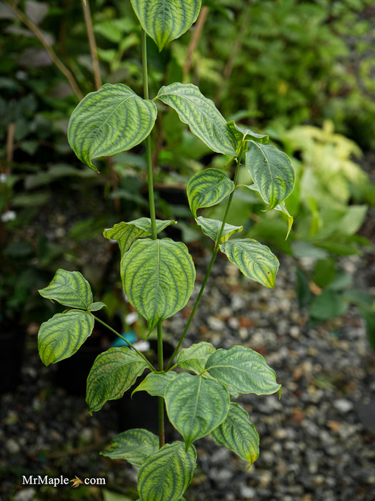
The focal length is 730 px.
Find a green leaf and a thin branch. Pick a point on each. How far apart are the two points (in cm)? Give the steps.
Green leaf: at (158, 278), depth ≈ 75.7 cm
Thin branch: at (194, 40), depth ≈ 127.9 cm
Difference in the image plane ≈ 40.0 cm
Depth difference = 127.9 − 75.7 = 52.2 cm
Distance = √(difference in the image plane² + depth difference²) = √(40.0² + 52.2²) = 65.8 cm
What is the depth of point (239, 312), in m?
1.65
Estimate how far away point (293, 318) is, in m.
1.67
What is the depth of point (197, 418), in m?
0.72
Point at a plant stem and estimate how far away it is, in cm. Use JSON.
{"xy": [155, 237], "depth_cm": 79.6}
